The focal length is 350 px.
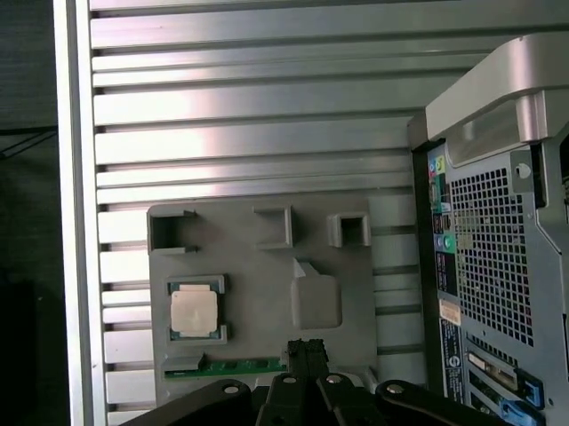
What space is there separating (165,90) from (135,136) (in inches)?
2.18

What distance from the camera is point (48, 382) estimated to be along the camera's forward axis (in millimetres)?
1165

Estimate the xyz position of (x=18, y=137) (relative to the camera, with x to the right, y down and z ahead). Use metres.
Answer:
(-0.841, -0.253, 1.109)

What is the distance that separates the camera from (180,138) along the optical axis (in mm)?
356

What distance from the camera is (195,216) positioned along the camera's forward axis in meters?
0.35

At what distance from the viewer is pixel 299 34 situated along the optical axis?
14.18 inches

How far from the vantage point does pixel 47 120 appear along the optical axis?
122.1cm

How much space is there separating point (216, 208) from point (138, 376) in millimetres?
185

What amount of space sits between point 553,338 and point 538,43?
0.16 meters

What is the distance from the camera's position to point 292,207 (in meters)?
0.35

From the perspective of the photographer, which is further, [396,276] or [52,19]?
[52,19]

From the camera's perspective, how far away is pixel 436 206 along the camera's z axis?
324 mm

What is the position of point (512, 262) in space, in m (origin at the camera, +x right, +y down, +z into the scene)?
(0.146, 0.029, 0.223)

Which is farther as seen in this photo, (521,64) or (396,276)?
(396,276)

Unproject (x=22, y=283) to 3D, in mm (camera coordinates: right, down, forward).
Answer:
(-868, 224, 1164)

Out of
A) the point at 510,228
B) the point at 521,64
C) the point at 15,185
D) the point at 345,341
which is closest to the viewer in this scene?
the point at 521,64

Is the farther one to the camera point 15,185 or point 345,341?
point 15,185

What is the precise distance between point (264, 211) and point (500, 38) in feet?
1.00

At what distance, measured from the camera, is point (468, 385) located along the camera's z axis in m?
0.33

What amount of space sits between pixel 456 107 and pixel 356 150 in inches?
4.65

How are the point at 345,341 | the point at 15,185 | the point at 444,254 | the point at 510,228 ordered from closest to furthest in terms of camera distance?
the point at 510,228, the point at 444,254, the point at 345,341, the point at 15,185

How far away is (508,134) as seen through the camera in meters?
0.22

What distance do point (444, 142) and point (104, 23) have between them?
0.36m
